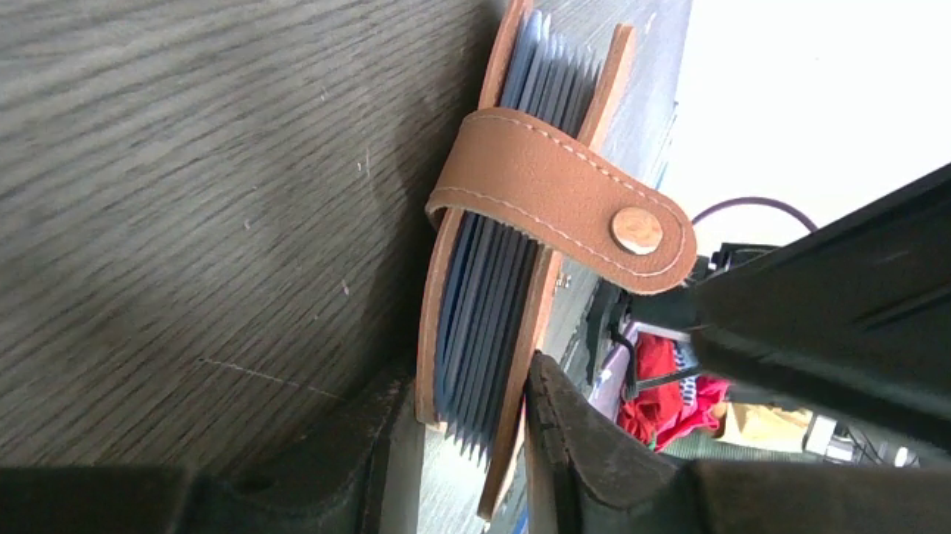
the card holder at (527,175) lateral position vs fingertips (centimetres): right by 1
